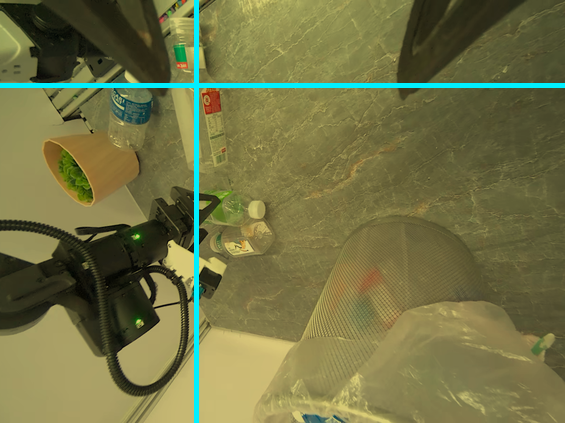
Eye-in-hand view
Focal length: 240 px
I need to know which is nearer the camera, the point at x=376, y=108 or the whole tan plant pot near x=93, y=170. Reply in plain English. It looks like the point at x=376, y=108 is nearer.
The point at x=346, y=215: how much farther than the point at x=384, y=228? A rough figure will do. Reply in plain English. Just about 56 millimeters.
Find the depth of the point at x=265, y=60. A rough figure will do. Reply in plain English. Its depth is about 350 millimeters.
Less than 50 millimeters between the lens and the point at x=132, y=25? No.
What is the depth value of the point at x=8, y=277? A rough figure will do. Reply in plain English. Roughly 224 millimeters.
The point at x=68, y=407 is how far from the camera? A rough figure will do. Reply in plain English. Approximately 571 millimeters.
